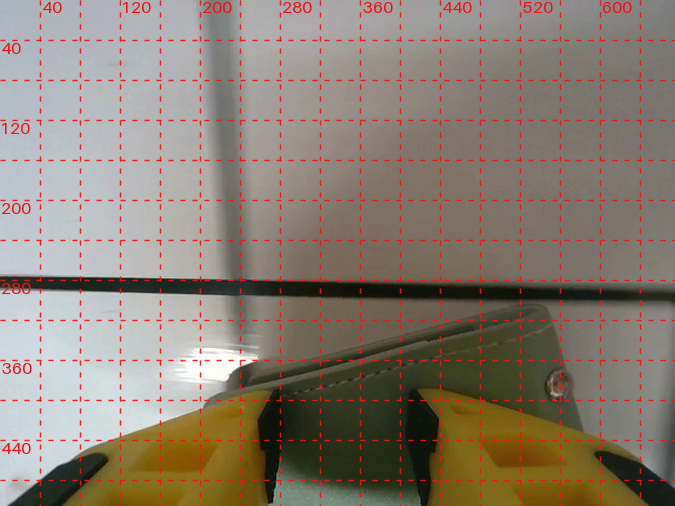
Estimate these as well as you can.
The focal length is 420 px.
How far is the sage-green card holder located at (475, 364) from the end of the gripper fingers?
3.0 centimetres.

